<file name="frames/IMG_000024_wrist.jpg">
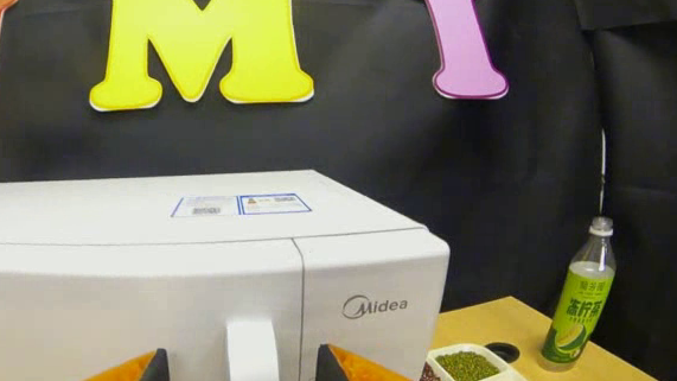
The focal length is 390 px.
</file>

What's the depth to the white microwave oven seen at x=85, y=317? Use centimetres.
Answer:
12.6
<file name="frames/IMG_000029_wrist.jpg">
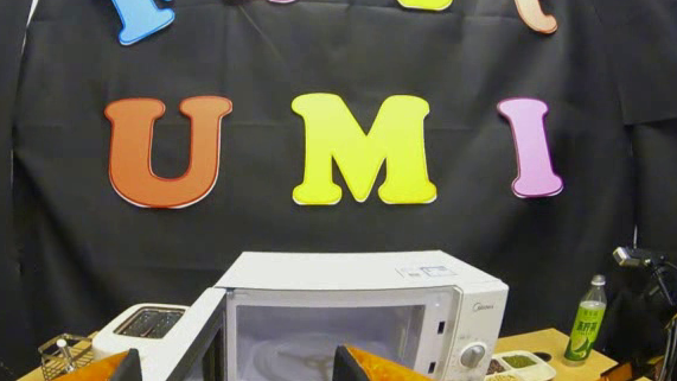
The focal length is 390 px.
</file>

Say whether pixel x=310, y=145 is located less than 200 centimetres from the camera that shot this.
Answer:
yep
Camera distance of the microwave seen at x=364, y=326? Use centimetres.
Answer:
63.6
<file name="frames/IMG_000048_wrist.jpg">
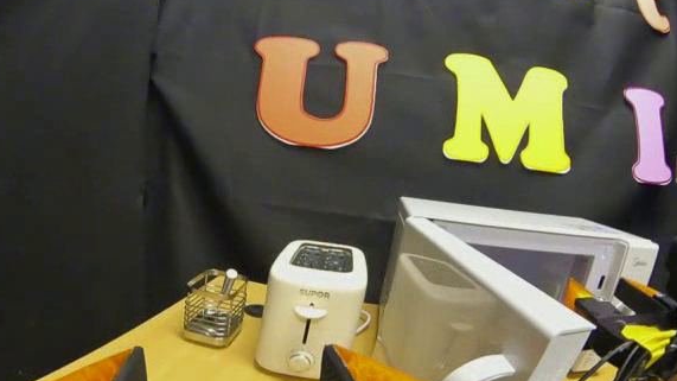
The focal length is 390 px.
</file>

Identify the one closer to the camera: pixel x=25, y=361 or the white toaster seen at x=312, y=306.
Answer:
white toaster seen at x=312, y=306
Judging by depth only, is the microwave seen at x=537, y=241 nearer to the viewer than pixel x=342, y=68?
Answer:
yep
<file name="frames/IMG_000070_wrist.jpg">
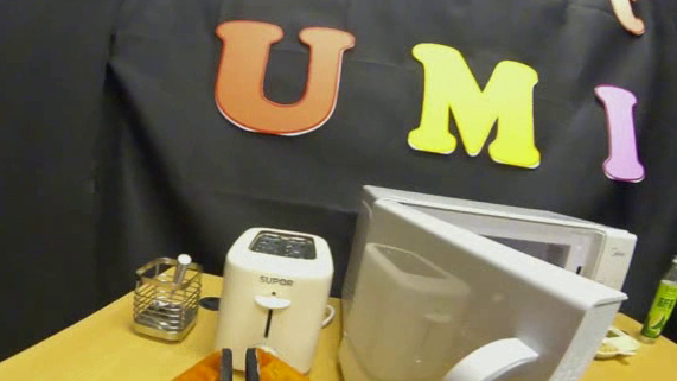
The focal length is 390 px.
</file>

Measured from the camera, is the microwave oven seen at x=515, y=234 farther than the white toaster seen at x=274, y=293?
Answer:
yep
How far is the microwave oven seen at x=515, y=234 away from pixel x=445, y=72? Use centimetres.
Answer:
55.1
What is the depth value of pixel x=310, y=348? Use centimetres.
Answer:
39.5
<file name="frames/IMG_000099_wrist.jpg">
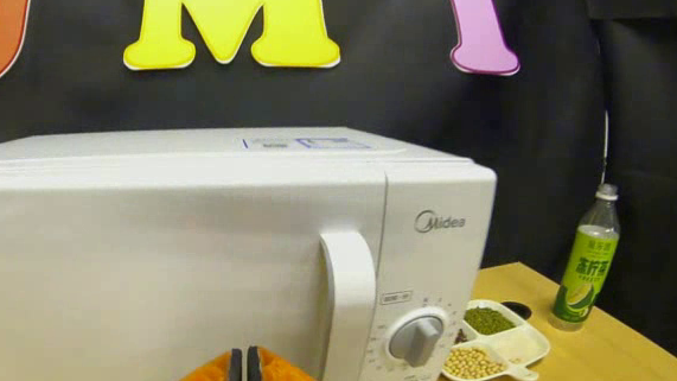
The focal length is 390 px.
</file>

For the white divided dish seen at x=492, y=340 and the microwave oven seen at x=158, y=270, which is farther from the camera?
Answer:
white divided dish
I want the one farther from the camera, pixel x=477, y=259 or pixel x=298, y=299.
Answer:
pixel x=477, y=259
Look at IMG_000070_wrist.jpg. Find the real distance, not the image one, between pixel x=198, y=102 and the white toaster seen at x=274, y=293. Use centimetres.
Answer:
58.1
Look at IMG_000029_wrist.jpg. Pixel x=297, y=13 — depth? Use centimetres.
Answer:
89.5
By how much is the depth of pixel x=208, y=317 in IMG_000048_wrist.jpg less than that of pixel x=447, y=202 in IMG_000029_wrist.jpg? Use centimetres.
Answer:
41.6
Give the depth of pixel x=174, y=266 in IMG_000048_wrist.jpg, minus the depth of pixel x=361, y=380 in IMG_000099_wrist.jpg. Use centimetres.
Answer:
62.6
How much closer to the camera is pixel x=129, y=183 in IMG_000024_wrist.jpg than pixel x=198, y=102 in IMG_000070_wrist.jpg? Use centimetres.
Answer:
44.1
